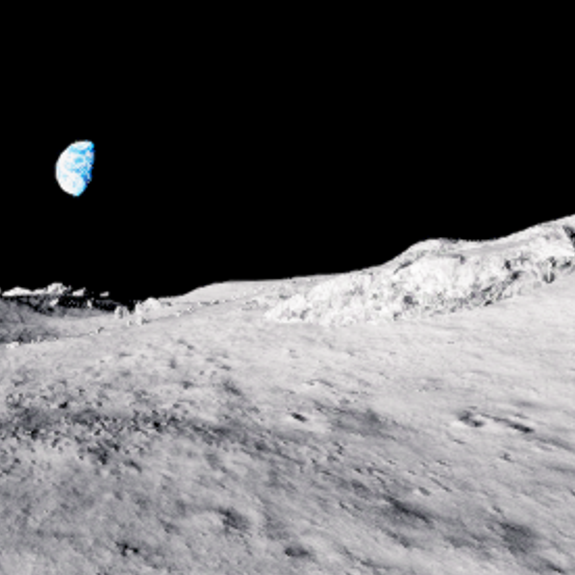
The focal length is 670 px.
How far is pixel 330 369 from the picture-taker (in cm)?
2460

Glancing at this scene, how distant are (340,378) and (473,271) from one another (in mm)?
9463

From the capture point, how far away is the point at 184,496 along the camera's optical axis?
45.2 feet

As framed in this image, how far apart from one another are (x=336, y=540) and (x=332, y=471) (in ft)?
10.4

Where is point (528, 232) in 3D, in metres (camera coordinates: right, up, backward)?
(14.04, 3.30, -42.42)

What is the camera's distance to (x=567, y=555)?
459 inches

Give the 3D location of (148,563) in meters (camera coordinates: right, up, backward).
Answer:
(-2.33, -4.53, -10.82)

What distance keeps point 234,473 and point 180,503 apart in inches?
71.7

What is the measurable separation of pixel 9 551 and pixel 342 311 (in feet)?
72.5

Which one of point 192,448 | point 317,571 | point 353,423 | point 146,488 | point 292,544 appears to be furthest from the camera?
point 353,423

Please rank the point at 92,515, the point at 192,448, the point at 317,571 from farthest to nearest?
the point at 192,448 > the point at 92,515 > the point at 317,571

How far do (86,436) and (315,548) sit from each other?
8732 millimetres

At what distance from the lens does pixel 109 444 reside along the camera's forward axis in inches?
673

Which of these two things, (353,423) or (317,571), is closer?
(317,571)

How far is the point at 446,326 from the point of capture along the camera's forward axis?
92.6 ft

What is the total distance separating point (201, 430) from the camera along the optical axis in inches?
723

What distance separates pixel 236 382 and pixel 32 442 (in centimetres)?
857

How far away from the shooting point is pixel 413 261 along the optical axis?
1215 inches

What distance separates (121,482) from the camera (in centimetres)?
1449

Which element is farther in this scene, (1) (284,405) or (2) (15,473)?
(1) (284,405)

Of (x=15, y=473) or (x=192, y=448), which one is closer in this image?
(x=15, y=473)

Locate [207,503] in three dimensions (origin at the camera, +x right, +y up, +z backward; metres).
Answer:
(-1.70, -4.35, -13.45)

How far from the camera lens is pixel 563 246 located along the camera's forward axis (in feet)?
103
